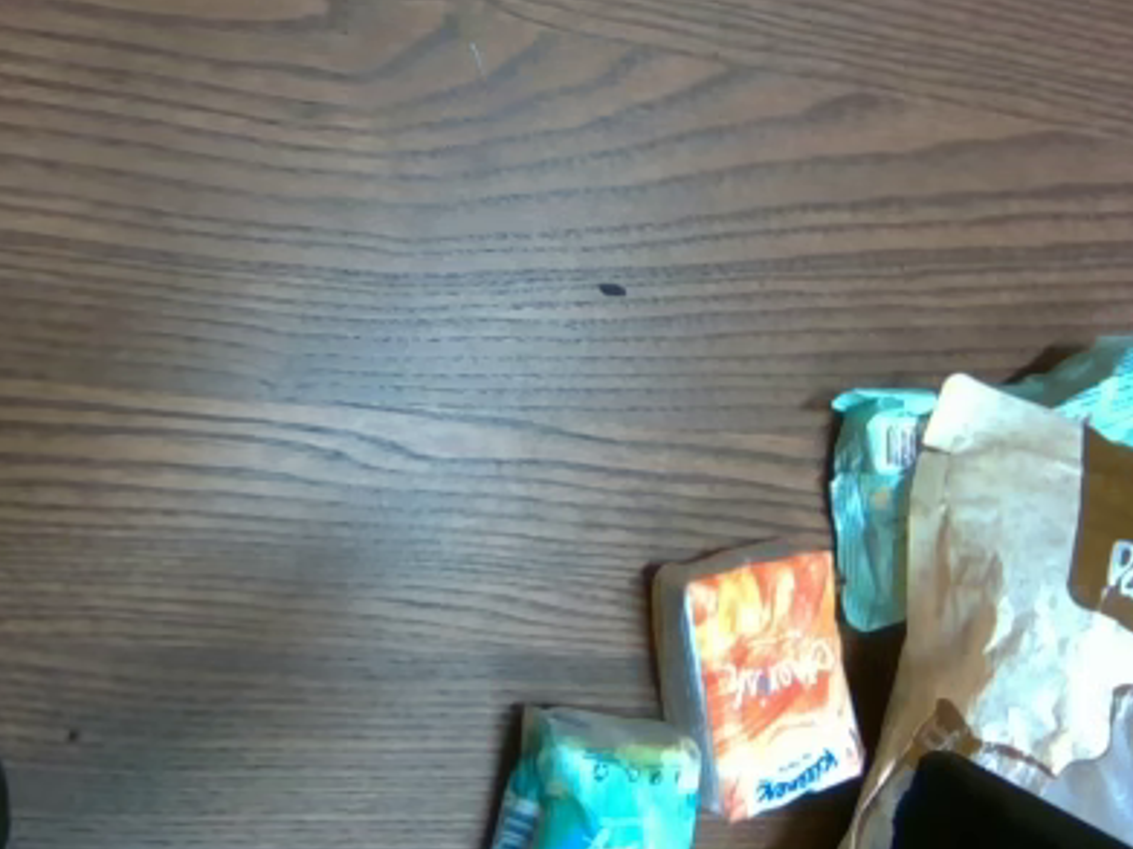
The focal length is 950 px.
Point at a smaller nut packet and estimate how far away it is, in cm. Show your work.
Pixel: (746, 630)
Edge pixels: (735, 552), (775, 807)
Size in pixels = sqrt((775 - 735)^2 + (807 - 552)^2) = 258 px
True size ≈ 7.7 cm
Depth = focal length * true size / size in pixels = 950 * 7.7 / 258 = 28.4 cm
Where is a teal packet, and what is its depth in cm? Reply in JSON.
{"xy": [598, 815], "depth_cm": 25.8}
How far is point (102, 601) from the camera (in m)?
0.260
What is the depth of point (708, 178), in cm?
30.2
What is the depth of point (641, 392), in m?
0.297
